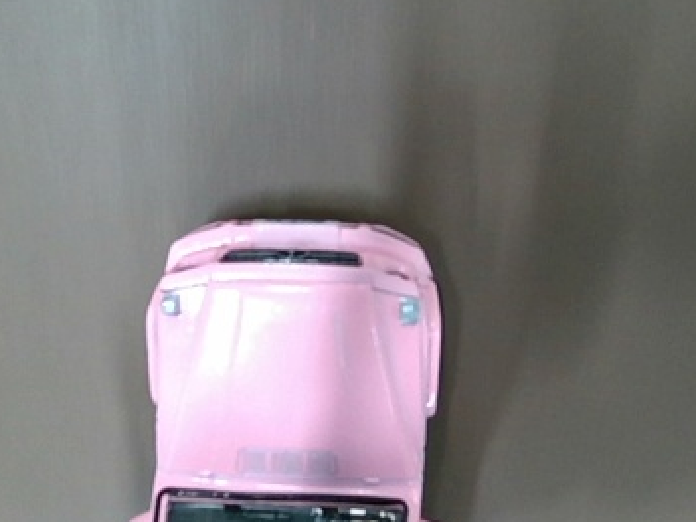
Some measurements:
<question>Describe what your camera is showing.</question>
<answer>I see the front of a pink toy vehicle from above, with its hood and part of its windshield in view, on a plain grey-brown surface.</answer>
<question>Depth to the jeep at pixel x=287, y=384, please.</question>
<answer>It's about 12.6 cm away.</answer>
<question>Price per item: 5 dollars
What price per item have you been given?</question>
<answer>The price per item is 5 dollars.</answer>
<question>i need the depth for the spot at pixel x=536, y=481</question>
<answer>Estimated at 16.7 cm.</answer>
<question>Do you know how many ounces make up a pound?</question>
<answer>There are 16 ounces in a pound.</answer>
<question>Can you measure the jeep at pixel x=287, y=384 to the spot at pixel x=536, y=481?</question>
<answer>It's about 7.1 cm.</answer>
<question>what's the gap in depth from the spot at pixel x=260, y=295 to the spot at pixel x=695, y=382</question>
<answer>Depth difference is 3.4 cm.</answer>
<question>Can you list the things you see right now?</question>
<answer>A toy vehicle on a plain surface.</answer>
